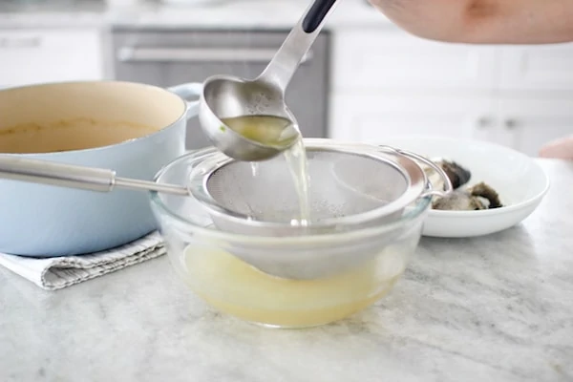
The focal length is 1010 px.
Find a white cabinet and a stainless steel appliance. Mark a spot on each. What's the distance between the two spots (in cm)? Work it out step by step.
White cabinet: at (409, 116), depth ≈ 264.6 cm
Stainless steel appliance: at (223, 57), depth ≈ 256.9 cm
Offset in the image plane ≈ 50.0 cm
Depth offset = 264.6 - 256.9 = 7.7 cm
Total distance = √(offset in the image plane² + depth offset²) = √(50.0² + 7.7²) = 50.6 cm
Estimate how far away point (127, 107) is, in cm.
138.9
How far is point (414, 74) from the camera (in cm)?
259.3
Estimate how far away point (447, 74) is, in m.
2.591
